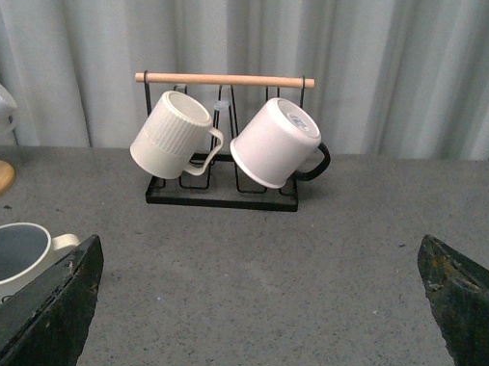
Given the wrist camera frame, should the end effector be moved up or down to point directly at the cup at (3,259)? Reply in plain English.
That's a move down.
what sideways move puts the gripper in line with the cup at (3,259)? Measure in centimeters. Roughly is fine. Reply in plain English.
It comes to 23 centimetres to the left.
